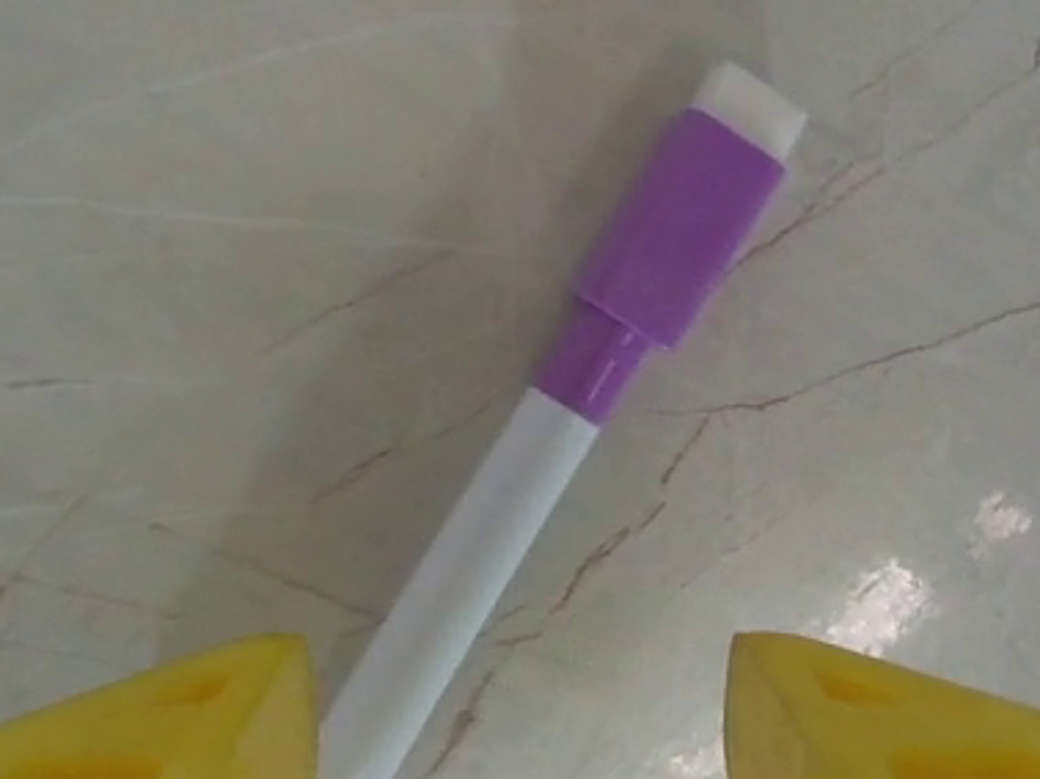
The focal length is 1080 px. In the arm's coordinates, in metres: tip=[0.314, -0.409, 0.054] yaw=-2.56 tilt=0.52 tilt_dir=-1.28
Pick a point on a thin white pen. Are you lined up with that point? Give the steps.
Thin white pen: pixel (460, 584)
Spot straight below the gripper: (478, 609)
Offset right in the image ≈ -0.003 m
Offset up in the image ≈ 0.003 m
Image right, in the arm's axes = (cos(yaw), sin(yaw)) = (cos(-2.56), sin(-2.56)) = (-0.836, -0.549)
Image up, in the arm's axes = (-sin(yaw), cos(yaw)) = (0.549, -0.836)
Move = offset right × image right + offset up × image up = -0.003 × (-0.836, -0.549) + 0.003 × (0.549, -0.836) = (0.004, -0.001) m
New position = tip + move = (0.314, -0.409) + (0.004, -0.001) = (0.318, -0.410) m
Distance to move = √(0.004² + (-0.001)²) = 0.004 m
Lined up (within 0.02 m)? 0.004 < 0.02, so yes
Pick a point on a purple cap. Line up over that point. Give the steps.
Purple cap: pixel (678, 227)
Spot straight below the gripper: (478, 609)
Offset right in the image ≈ 0.020 m
Offset up in the image ≈ 0.042 m
Image right, in the arm's axes = (cos(yaw), sin(yaw)) = (cos(-2.56), sin(-2.56)) = (-0.836, -0.549)
Image up, in the arm's axes = (-sin(yaw), cos(yaw)) = (0.549, -0.836)
Move = offset right × image right + offset up × image up = 0.020 × (-0.836, -0.549) + 0.042 × (0.549, -0.836) = (0.006, -0.046) m
New position = tip + move = (0.314, -0.409) + (0.006, -0.046) = (0.320, -0.455) m
Distance to move = √(0.006² + (-0.046)²) = 0.046 m
Lined up before moving (within 0.02 m)? 0.046 ≥ 0.02, so no
